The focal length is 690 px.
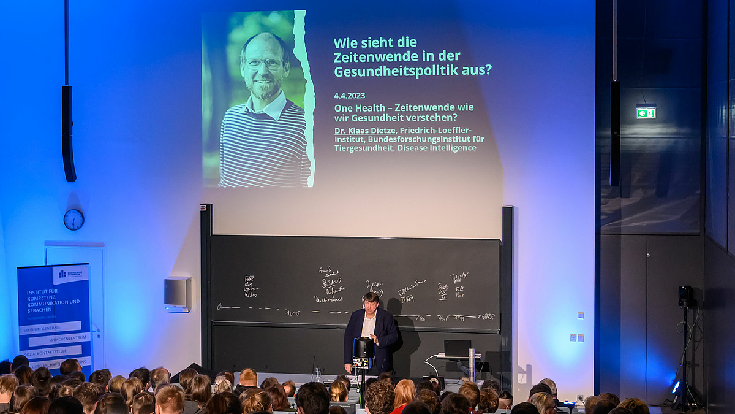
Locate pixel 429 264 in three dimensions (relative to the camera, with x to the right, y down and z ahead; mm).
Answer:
(680, 636, 7613)

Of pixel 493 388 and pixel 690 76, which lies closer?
pixel 493 388

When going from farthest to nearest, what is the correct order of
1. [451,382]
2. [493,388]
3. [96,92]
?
[96,92], [451,382], [493,388]

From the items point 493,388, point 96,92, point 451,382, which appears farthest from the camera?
point 96,92

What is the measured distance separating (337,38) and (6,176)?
4329 millimetres

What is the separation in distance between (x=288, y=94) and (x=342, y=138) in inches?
31.5

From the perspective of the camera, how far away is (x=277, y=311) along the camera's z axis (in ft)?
25.8

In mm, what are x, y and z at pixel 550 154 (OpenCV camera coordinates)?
(1998, -569, 7531)

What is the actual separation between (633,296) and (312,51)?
460cm

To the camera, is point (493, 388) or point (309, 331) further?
point (309, 331)

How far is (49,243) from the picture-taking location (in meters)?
8.27

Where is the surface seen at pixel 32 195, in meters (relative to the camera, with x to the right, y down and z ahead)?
(-4.03, -0.13, 8.28)

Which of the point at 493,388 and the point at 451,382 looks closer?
the point at 493,388

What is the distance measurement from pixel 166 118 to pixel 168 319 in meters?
2.38

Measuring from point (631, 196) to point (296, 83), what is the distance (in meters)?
4.01

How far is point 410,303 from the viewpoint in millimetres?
7633

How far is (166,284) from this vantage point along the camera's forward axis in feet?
26.2

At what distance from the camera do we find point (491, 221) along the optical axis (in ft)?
24.9

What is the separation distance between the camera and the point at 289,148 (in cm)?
793

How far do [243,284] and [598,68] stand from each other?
469cm

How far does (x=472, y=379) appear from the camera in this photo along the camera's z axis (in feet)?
21.5

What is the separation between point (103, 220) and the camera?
26.9 feet

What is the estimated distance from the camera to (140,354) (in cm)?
822
